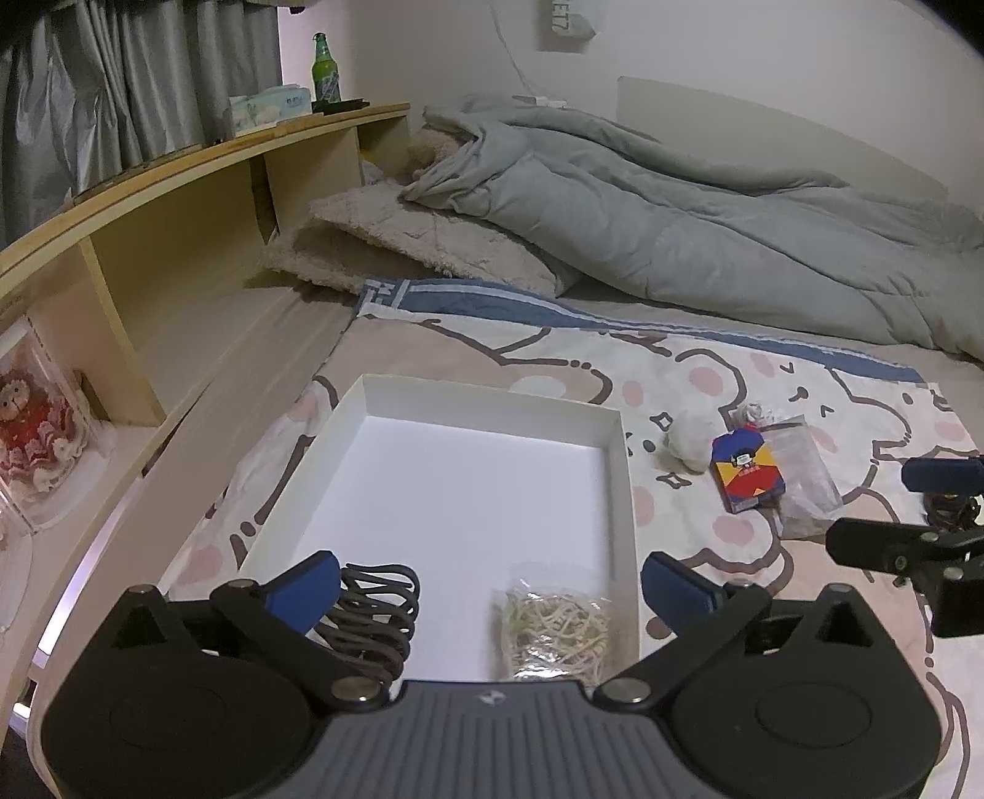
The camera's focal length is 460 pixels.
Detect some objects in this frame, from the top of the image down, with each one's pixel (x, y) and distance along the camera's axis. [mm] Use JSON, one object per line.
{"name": "beige fluffy pillow", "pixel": [428, 146], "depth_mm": 646}
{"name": "beige fluffy pillow", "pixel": [351, 236], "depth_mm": 667}
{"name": "gray comforter", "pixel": [801, 250], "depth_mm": 658}
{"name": "white fluffy ball", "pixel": [690, 437], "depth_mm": 432}
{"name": "white open box", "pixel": [463, 487], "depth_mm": 427}
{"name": "clear plastic bag", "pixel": [811, 501], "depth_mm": 372}
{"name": "black cable bundle", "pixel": [371, 627], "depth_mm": 279}
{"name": "clear plastic bag", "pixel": [551, 633], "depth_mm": 291}

